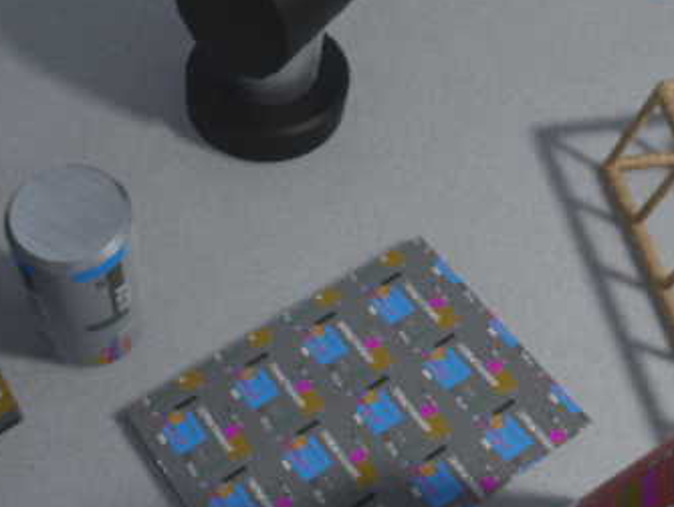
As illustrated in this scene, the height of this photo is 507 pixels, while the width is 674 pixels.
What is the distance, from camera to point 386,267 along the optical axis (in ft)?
1.80

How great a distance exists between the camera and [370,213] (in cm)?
58.1

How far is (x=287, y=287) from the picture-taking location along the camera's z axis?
21.34 inches

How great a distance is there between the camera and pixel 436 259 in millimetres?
556

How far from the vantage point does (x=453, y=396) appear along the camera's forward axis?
50.8 centimetres

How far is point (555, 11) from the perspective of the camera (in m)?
0.70

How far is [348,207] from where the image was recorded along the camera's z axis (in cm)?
58.1

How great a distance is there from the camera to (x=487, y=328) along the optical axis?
0.54 meters
